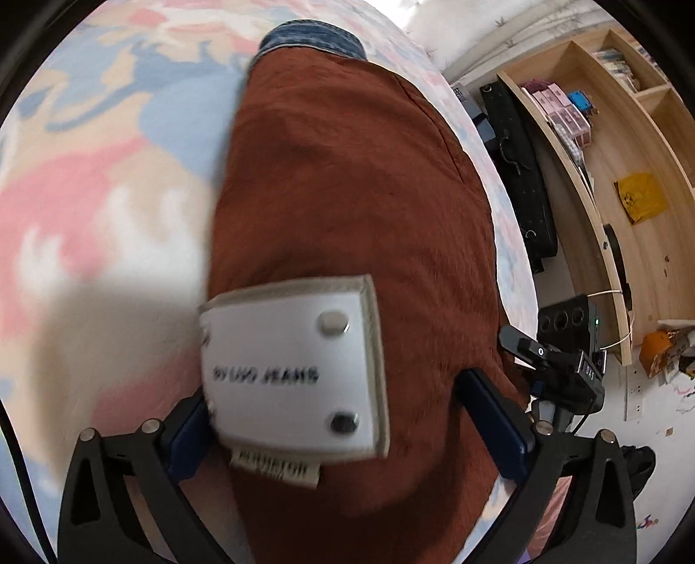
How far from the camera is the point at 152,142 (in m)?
0.10

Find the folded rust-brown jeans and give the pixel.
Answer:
[348,195]

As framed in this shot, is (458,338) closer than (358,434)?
No

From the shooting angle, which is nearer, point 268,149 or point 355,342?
point 355,342

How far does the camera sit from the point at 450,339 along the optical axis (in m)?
0.10

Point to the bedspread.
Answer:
[109,152]

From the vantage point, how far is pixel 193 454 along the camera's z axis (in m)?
0.07

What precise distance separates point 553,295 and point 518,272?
68.5 cm

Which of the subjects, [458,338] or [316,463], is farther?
[458,338]

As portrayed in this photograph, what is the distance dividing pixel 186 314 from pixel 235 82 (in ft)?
0.57

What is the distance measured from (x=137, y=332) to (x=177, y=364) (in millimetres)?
21

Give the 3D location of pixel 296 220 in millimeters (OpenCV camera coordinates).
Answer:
(-17, -25, 88)

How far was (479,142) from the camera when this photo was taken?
0.53 m

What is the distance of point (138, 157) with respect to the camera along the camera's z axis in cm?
9.2

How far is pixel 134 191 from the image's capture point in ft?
0.30

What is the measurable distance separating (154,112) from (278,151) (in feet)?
0.32

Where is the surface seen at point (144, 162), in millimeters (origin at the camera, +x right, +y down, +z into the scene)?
(-102, -68, 95)

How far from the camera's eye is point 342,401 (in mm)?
66

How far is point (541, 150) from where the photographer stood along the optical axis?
2.387 ft
